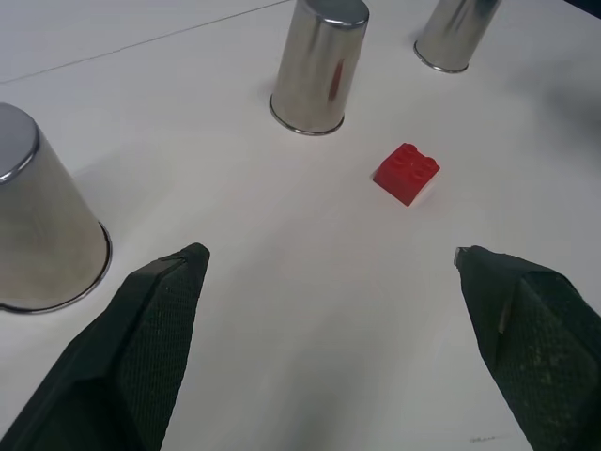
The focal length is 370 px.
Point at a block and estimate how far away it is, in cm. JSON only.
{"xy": [407, 174], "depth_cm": 25.2}
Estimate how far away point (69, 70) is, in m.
0.274
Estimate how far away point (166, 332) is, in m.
0.073
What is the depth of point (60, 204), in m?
0.157
